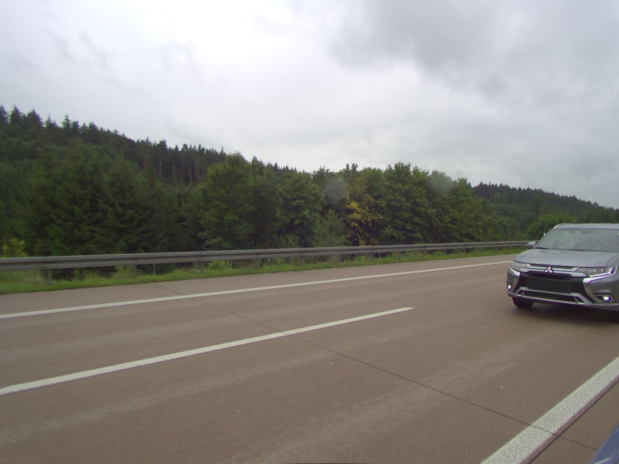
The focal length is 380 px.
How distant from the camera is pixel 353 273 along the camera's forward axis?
509 inches

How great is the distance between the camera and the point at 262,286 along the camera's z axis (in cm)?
996

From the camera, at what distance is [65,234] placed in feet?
127

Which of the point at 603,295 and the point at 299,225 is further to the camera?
the point at 299,225

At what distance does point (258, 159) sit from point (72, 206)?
22.2 metres

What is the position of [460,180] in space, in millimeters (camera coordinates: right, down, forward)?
(27749, -9104, 69180)

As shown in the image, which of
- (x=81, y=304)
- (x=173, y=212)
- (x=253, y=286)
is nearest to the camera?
(x=81, y=304)

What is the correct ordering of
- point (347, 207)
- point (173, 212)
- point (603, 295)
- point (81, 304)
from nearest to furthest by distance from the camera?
point (603, 295) < point (81, 304) < point (173, 212) < point (347, 207)

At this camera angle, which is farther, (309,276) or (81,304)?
(309,276)

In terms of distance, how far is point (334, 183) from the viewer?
174ft

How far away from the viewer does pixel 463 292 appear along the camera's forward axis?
8891 mm

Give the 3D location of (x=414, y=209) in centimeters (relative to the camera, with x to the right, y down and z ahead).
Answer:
(1902, -385, 6815)

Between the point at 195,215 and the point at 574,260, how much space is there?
168 feet

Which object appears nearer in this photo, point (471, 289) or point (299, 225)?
point (471, 289)

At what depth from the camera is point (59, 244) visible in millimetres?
37746

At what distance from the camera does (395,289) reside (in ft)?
30.9

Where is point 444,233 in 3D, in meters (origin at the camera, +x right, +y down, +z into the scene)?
(23.84, 0.30, 66.52)

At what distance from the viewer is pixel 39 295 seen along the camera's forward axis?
865 cm

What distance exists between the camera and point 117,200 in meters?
40.0

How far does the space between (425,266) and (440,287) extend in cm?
562

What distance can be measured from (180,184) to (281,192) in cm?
2804

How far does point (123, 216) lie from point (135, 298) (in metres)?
35.7

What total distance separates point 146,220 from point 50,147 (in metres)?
13.3
